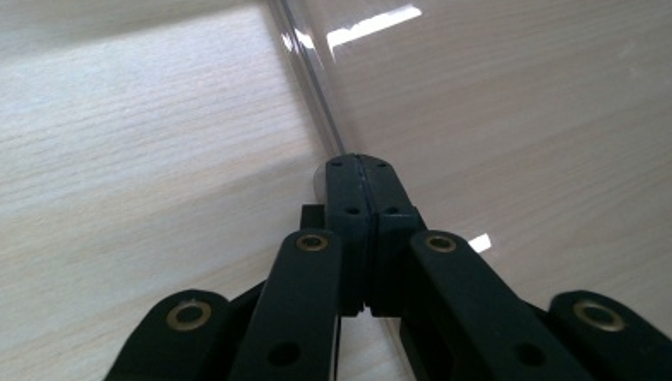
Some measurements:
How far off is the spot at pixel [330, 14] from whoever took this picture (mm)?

~125 mm

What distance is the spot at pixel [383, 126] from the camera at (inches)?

~4.9 in

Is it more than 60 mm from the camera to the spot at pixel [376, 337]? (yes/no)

yes

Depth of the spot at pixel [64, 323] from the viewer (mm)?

~96 mm

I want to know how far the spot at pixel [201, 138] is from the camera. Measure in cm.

~11.1 cm

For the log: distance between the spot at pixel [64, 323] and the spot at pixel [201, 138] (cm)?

~6.1 cm

